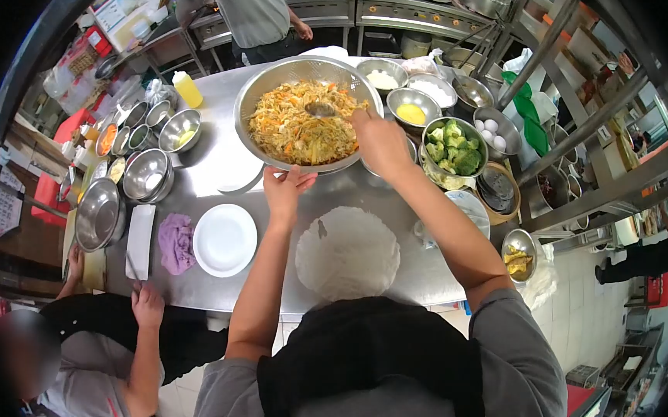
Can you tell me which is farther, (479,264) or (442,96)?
(442,96)

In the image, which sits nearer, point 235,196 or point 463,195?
point 463,195

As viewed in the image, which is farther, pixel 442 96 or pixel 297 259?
pixel 442 96

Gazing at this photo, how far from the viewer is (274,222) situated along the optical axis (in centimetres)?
38.4

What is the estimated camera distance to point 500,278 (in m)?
0.277

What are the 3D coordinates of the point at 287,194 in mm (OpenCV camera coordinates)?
(-79, -24, 403)

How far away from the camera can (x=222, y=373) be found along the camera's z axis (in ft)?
0.750

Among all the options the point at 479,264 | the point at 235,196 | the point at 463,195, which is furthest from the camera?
the point at 235,196

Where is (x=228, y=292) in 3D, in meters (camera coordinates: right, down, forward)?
(-0.267, 0.206, 0.528)

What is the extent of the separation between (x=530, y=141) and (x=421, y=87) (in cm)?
40.0

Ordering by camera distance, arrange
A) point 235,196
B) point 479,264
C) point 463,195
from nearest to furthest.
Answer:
point 479,264
point 463,195
point 235,196

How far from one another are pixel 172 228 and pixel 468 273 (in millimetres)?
715

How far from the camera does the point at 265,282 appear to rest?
347 millimetres

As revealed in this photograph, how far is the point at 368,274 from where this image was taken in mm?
543

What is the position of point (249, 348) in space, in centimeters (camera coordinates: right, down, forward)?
(-13.1, 21.1, 30.2)

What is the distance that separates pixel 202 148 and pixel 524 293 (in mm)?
1214

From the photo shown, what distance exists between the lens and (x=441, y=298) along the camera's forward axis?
0.527 m

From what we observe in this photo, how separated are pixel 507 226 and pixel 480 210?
6.76 inches

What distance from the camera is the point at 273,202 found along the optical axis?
0.401 meters

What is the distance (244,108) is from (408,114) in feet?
1.465

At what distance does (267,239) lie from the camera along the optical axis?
37.4 cm

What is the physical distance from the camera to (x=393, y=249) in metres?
0.566

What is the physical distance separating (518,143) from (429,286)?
1.779 feet
